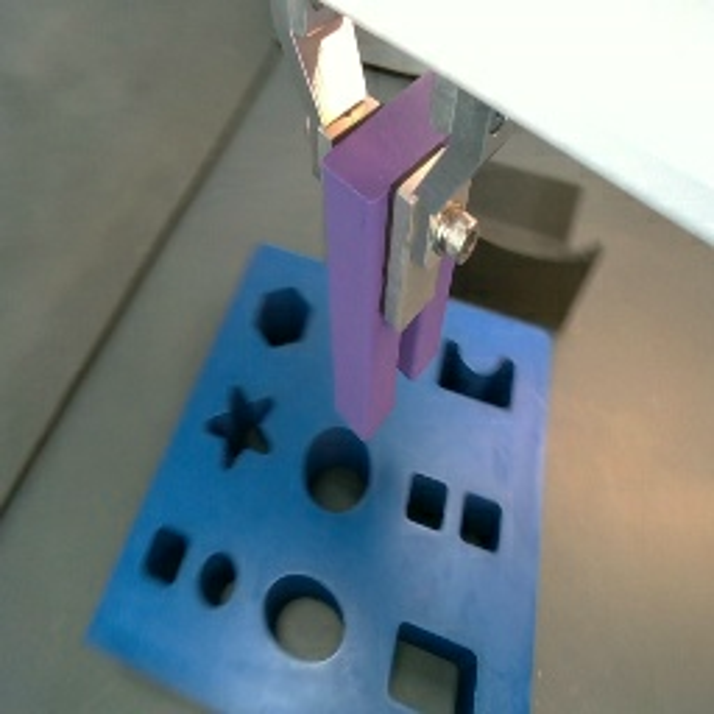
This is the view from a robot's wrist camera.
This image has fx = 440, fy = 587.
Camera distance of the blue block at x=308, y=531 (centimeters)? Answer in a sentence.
Along the camera's viewing axis, the blue block at x=308, y=531 is 25.5 centimeters out.
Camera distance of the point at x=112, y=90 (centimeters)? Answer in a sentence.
Along the camera's viewing axis, the point at x=112, y=90 is 37.6 centimeters out.
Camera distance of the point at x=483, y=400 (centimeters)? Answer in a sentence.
Along the camera's viewing axis, the point at x=483, y=400 is 32.2 centimeters out.
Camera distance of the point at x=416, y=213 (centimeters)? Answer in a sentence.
Along the camera's viewing axis, the point at x=416, y=213 is 12.0 centimeters out.
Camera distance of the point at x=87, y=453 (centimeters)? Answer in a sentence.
Along the camera's viewing axis, the point at x=87, y=453 is 33.0 centimeters out.
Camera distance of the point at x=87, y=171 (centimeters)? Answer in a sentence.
Along the camera's viewing axis, the point at x=87, y=171 is 36.4 centimeters out.
